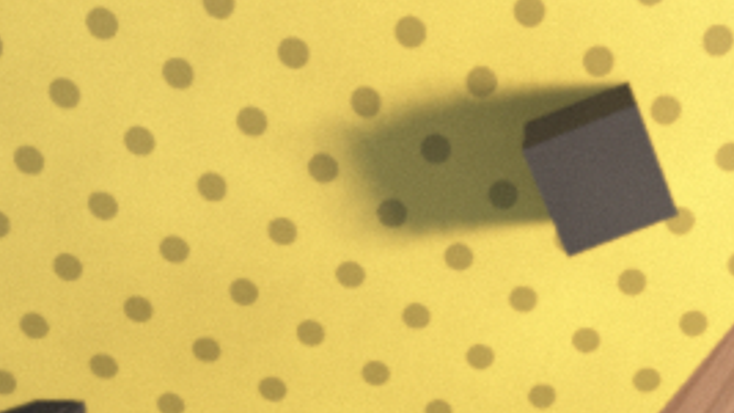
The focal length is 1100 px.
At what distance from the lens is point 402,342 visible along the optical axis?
1.284 feet

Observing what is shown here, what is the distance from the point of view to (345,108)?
37.0cm

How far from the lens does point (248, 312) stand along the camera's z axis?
0.397m

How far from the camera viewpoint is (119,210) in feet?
1.288

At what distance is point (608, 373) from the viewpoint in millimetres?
383

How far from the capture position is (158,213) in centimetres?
39.1

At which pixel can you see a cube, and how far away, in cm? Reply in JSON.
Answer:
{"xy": [597, 169], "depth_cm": 32.5}
